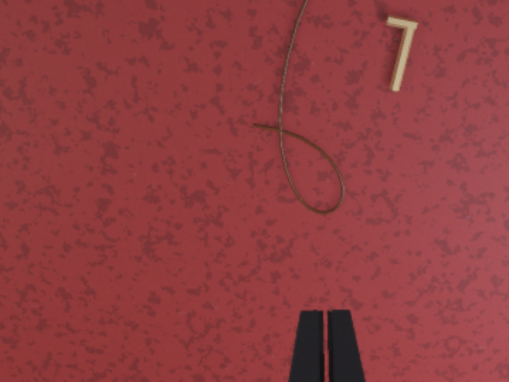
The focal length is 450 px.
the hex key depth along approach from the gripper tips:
29 centimeters
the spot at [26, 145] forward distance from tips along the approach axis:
30 centimeters
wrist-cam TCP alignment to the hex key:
7 centimeters right, 5 centimeters up
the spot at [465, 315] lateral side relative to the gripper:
right
